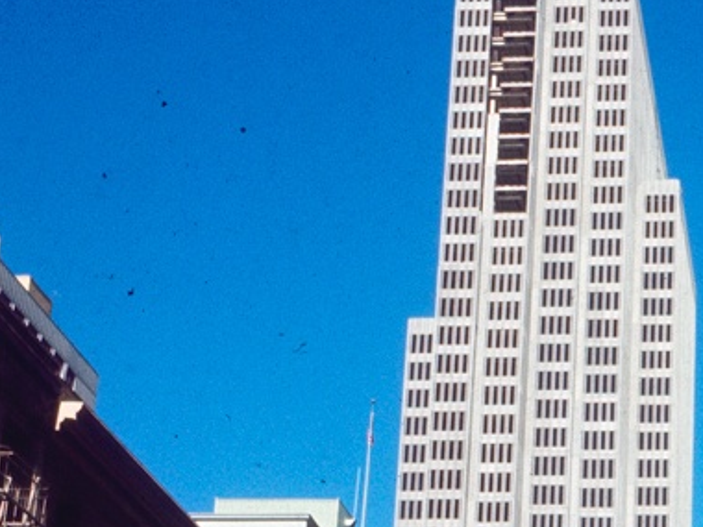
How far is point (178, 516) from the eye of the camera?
48.0 m

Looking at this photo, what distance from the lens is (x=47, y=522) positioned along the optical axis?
39676 millimetres

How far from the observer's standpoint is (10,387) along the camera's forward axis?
38.4m

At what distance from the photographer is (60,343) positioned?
49905 millimetres

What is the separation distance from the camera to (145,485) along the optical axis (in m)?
45.7

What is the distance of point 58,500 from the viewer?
4114cm
